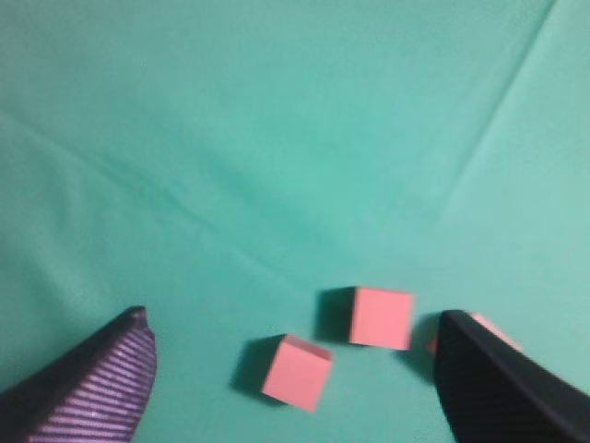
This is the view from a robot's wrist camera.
**Question:** The point at <227, 77>: less than 7 inches from camera?
**Answer:** No.

**Question:** Could you estimate how far the point at <486, 15> is from the camera, in inches? Round it.
**Answer:** 13 inches.

**Question:** Checking: how far is the point at <516, 247> from my camera right now, in inches? Round it.
**Answer:** 12 inches.

**Question:** the depth at the point at <14, 194>, in inches? Round it.
**Answer:** 14 inches.

